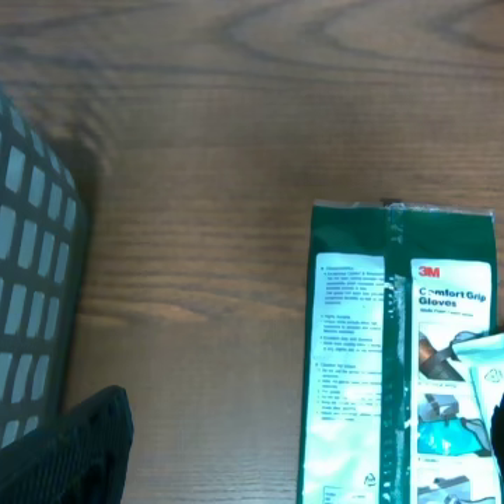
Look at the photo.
Operator: Stitching this image onto the left end of a panorama, would the green packet located at column 403, row 270 sit nearer the stitch line than the far edge?
A. no
B. yes
Robot: B
Operator: If one sentence says the green packet located at column 403, row 270 is not left of centre and another says the green packet located at column 403, row 270 is not right of centre, which sentence is correct, the first or the second?
A. the first
B. the second
Robot: A
